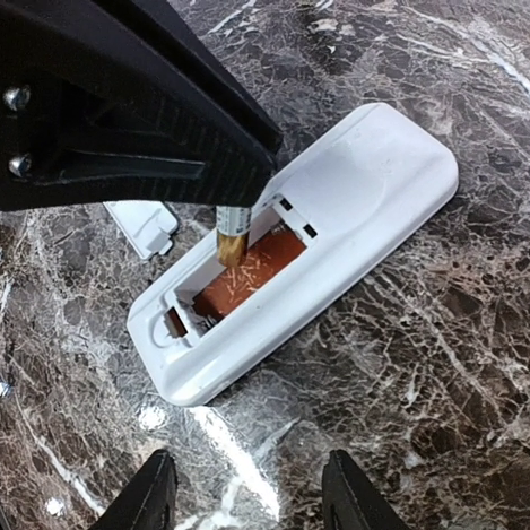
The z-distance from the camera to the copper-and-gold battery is 4.3 in.
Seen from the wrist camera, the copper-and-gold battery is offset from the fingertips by 0.2 in left.
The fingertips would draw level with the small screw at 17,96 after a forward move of 0.6 in.
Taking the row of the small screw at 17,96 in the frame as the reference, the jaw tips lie below it.
